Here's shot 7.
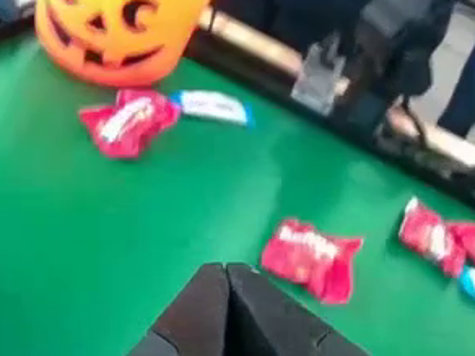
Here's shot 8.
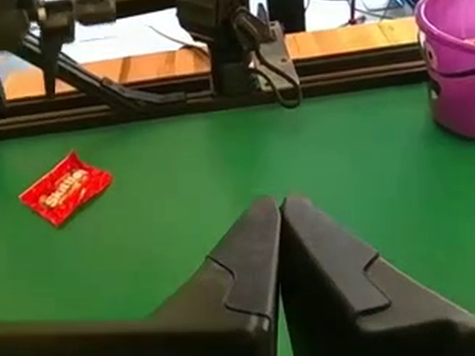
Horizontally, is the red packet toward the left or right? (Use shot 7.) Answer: left
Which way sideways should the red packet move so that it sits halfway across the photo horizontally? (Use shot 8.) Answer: right
